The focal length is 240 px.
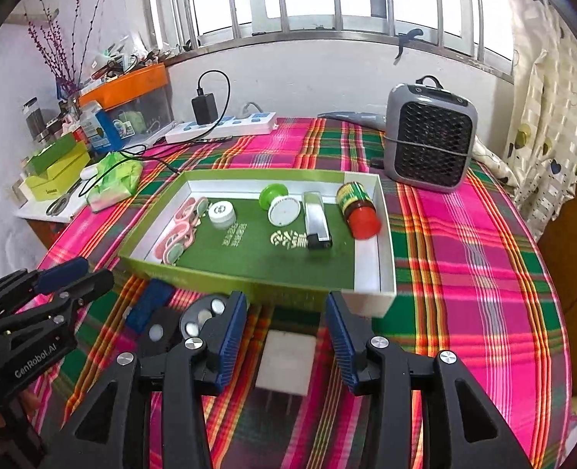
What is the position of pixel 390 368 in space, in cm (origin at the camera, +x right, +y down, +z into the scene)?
(3.3, 4.3, 6.3)

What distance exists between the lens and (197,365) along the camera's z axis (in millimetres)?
69

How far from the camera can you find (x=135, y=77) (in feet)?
1.385

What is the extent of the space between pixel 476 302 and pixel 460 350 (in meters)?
0.052

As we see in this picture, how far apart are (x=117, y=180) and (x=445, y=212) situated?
18.49 inches

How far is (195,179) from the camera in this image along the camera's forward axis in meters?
0.286

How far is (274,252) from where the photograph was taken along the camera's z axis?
0.712ft

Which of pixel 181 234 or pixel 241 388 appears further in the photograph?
pixel 181 234

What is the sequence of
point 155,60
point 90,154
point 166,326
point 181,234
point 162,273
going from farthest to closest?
point 90,154, point 155,60, point 181,234, point 162,273, point 166,326

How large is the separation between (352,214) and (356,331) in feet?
0.467

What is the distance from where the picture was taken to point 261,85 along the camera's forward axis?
56.6 cm

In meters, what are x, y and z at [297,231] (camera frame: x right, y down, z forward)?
(0.009, -0.003, 0.234)

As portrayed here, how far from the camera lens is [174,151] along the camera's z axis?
43.9 cm

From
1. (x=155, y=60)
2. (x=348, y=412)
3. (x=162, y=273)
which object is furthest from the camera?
(x=155, y=60)

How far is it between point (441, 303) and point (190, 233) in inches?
9.76

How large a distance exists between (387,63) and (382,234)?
0.537m

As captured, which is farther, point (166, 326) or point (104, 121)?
point (104, 121)

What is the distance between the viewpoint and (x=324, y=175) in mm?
250

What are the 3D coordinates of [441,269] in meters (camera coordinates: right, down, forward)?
(0.143, 0.032, 0.186)

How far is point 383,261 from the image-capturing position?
18.5cm

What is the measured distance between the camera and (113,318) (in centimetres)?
17.3

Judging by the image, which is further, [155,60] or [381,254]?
[155,60]

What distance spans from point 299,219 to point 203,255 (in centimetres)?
10.4
